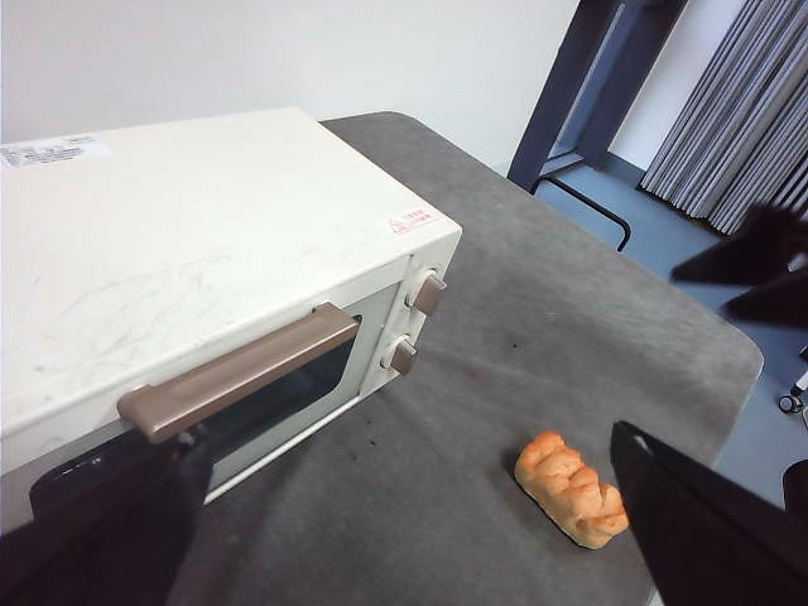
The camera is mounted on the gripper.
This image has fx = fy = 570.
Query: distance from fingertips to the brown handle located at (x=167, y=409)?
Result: 18.5 cm.
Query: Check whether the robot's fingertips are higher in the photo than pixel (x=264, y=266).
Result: No.
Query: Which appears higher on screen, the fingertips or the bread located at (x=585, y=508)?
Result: The fingertips.
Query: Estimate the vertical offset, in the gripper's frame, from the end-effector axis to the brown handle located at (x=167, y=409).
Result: 6.9 cm down.
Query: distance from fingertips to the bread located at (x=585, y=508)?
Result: 41.8 cm.
